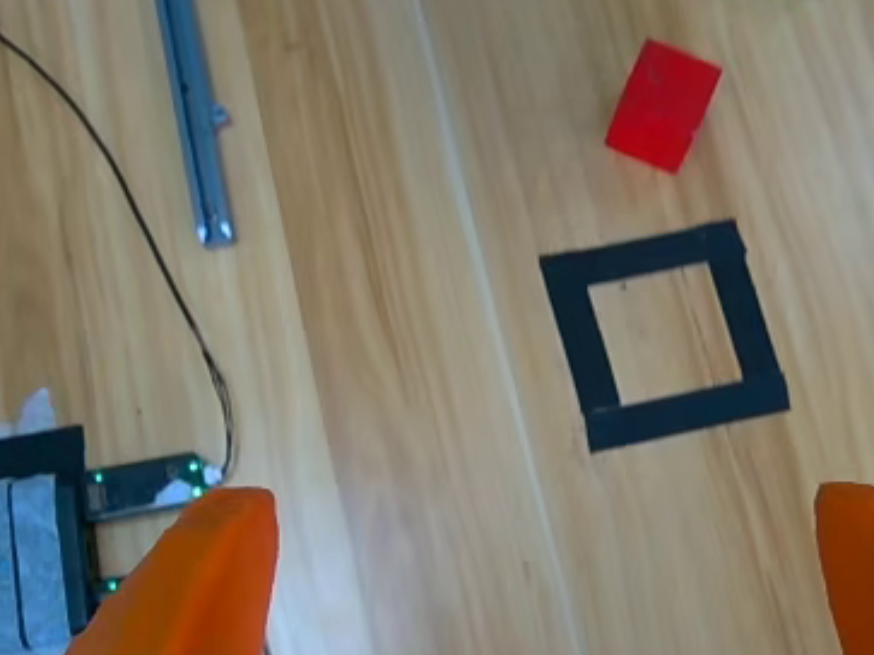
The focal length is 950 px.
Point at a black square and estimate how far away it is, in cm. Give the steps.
Location: (716, 246)
Opposite edges: (567, 354), (760, 313)
Size in the image = √((760 - 567)² + (354 - 313)²) = 197 px
Actual size ≈ 10.0 cm
Distance = focal length × actual size / size in the image = 950 × 10.0 / 197 = 48.2 cm
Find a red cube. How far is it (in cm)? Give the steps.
Location: (668, 95)
Opposite edges: (640, 160), (685, 54)
Size in the image = √((685 - 640)² + (160 - 54)²) = 115 px
Actual size ≈ 5.3 cm
Distance = focal length × actual size / size in the image = 950 × 5.3 / 115 = 43.8 cm
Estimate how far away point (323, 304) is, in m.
0.455
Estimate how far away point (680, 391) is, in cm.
46.0
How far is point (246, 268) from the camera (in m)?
0.455
